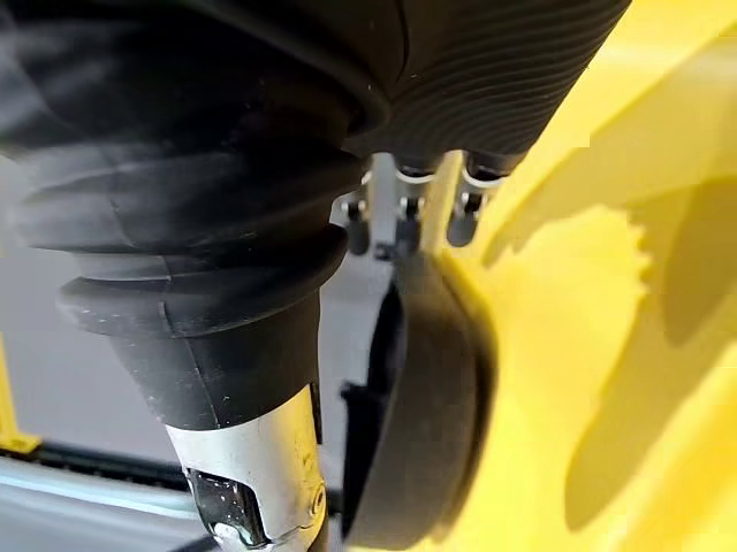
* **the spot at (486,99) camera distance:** 0.071 meters.
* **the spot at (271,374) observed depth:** 0.068 meters.
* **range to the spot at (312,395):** 0.082 meters.
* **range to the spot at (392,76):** 0.060 meters.
